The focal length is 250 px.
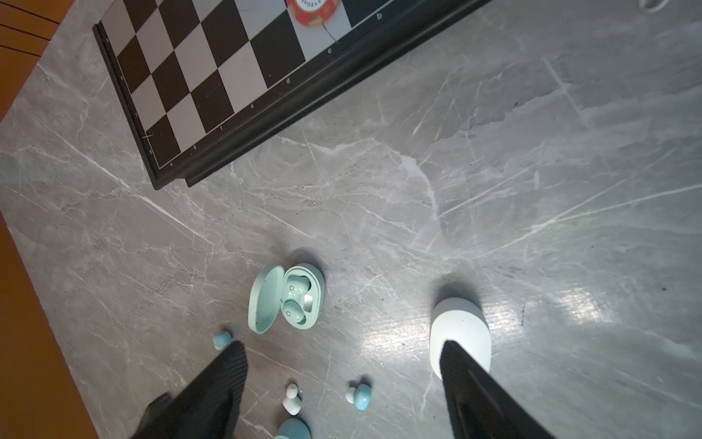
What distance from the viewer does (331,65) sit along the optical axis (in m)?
0.168

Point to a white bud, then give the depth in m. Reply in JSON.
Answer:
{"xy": [293, 403], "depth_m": 0.263}

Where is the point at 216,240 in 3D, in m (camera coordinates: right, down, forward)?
(-0.144, 0.030, 0.280)

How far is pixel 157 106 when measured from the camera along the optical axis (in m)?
0.227

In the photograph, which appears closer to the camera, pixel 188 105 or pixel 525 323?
pixel 525 323

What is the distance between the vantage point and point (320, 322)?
9.71 inches

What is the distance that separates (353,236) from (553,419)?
19.9 centimetres

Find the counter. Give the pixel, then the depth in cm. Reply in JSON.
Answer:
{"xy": [532, 190], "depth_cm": 16.7}

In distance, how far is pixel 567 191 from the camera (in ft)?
0.525

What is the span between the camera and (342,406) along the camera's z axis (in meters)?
0.255

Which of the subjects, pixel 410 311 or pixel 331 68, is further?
pixel 410 311

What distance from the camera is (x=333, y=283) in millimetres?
234

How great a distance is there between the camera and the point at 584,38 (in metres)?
0.145

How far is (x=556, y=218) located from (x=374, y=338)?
16.8 centimetres

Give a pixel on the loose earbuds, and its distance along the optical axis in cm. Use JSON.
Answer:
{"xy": [358, 395], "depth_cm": 23.0}

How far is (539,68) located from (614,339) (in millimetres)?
174

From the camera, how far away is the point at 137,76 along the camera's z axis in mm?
229

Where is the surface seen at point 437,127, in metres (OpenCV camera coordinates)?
(0.069, -0.058, 0.181)

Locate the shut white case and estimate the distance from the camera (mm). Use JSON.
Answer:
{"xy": [460, 330], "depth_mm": 174}

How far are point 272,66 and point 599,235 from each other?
245mm

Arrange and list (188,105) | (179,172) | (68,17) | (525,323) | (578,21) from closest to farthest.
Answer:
(578,21) < (525,323) < (188,105) < (179,172) < (68,17)
